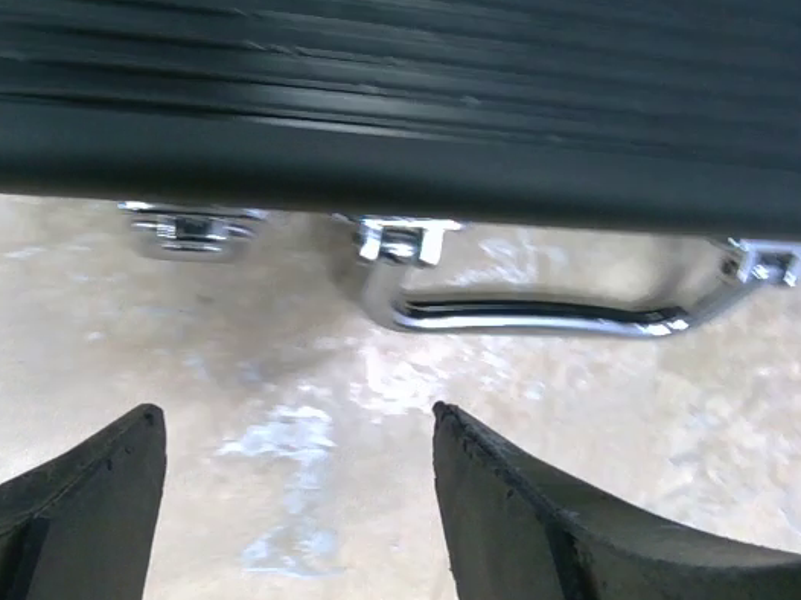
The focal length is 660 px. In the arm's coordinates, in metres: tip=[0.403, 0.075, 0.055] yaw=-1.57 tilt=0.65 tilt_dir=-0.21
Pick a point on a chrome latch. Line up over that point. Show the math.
Chrome latch: pixel (183, 227)
Where the gripper would land: (277, 375)
Offset right in the picture ≈ -0.024 m
Offset up in the picture ≈ 0.044 m
Picture right, in the arm's axes = (cos(yaw), sin(yaw)) = (cos(-1.57), sin(-1.57)) = (0.001, -1.000)
Picture up, in the arm's axes = (-sin(yaw), cos(yaw)) = (1.000, 0.001)
Move = offset right · picture right + offset up · picture up = -0.024 · (0.001, -1.000) + 0.044 · (1.000, 0.001) = (0.044, 0.024) m
New position = tip + move = (0.403, 0.075) + (0.044, 0.024) = (0.447, 0.099) m
Length of the move = √(0.044² + 0.024²) = 0.050 m
Lined up before the move (within 0.02 m)? 0.050 ≥ 0.02, so no
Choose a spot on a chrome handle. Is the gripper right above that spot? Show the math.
Chrome handle: pixel (548, 308)
Where the gripper would land: (277, 375)
Offset right in the picture ≈ 0.079 m
Offset up in the picture ≈ 0.018 m
Picture right, in the arm's axes = (cos(yaw), sin(yaw)) = (cos(-1.57), sin(-1.57)) = (0.001, -1.000)
Picture up, in the arm's axes = (-sin(yaw), cos(yaw)) = (1.000, 0.001)
Move = offset right · picture right + offset up · picture up = 0.079 · (0.001, -1.000) + 0.018 · (1.000, 0.001) = (0.018, -0.079) m
New position = tip + move = (0.403, 0.075) + (0.018, -0.079) = (0.421, -0.004) m
Length of the move = √(0.018² + (-0.079)²) = 0.081 m
Lined up (within 0.02 m)? 0.081 ≥ 0.02, so no
